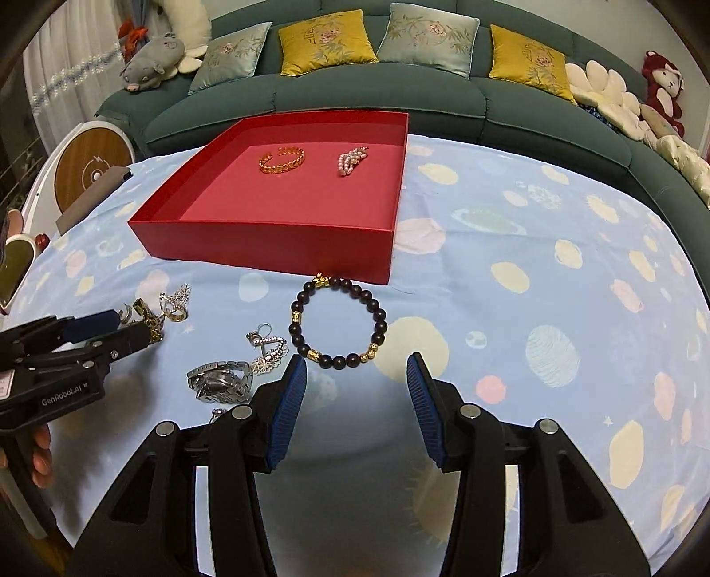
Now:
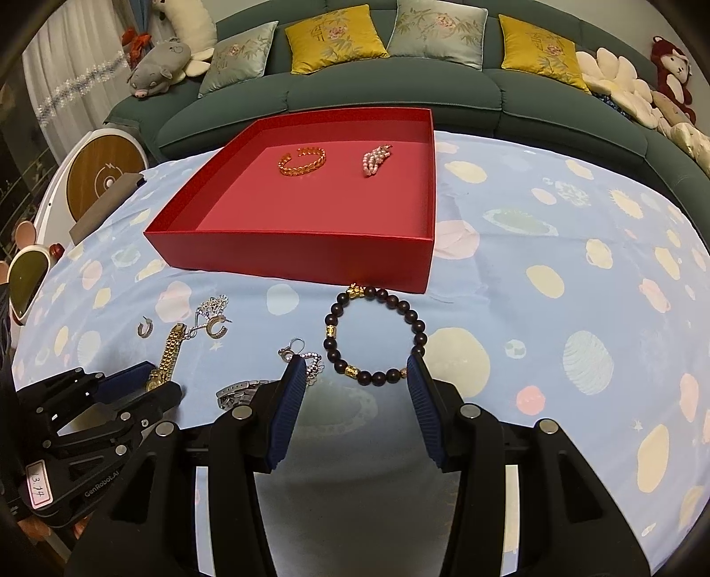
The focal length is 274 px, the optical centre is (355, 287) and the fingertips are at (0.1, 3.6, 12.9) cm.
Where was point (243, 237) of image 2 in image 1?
[219, 226]
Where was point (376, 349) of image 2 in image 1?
[338, 335]
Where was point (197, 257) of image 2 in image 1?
[177, 247]
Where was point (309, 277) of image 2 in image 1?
[279, 267]
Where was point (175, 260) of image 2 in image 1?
[156, 250]
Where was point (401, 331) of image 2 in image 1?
[363, 318]
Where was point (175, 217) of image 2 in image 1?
[159, 208]
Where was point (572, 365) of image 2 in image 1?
[535, 358]
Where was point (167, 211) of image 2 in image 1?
[152, 203]
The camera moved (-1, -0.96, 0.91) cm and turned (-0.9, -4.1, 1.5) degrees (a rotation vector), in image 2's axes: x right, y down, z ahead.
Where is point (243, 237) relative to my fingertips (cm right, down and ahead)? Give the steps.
Same point in image 1: (219, 226)
Lens distortion: too large to triangulate
Depth by eye ≈ 16.2 cm
Right of the camera ≈ -7.1 cm
Down from the camera ≈ -3.2 cm
Offset = (right, down, depth) - fingertips = (-7.1, -3.2, 16.2) - (0.1, 3.6, 12.9) = (-7.2, -6.8, 3.3) cm
Is that point where the fingertips would close? no
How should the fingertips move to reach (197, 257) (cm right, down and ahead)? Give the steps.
Same point in image 1: (177, 247)
Lens distortion: too large to triangulate
Depth by eye ≈ 19.6 cm
Right of the camera ≈ -13.0 cm
Down from the camera ≈ -2.5 cm
Offset = (right, down, depth) - fingertips = (-13.0, -2.5, 19.6) - (0.1, 3.6, 12.9) = (-13.1, -6.1, 6.7) cm
Is that point where the fingertips would close? no
